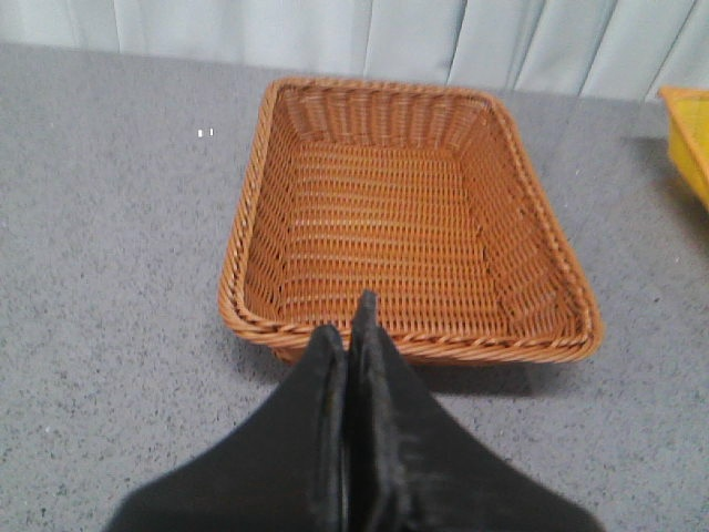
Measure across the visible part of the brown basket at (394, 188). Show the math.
Actual size ≈ 24.2 cm
Opposite edges: (235, 218), (557, 224)
Apparent size = √((557 − 235)² + (224 − 218)²) = 322 px
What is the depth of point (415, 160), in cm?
56.4
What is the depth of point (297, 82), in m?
0.552
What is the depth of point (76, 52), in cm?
69.6
